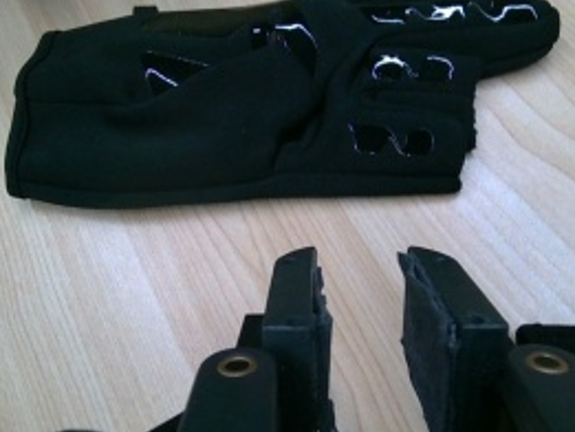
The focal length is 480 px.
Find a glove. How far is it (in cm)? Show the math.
Location: (300, 95)
Opposite edges: (17, 110), (472, 89)
Span in pixels = √((472 − 17)² + (110 − 89)²) = 455 px
True span ≈ 18.1 cm
Distance from the camera = focal length × true span ÷ span in pixels = 480 × 18.1 ÷ 455 = 19.1 cm
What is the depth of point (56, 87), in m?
0.194
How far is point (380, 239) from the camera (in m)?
0.176
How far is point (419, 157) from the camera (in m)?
0.176
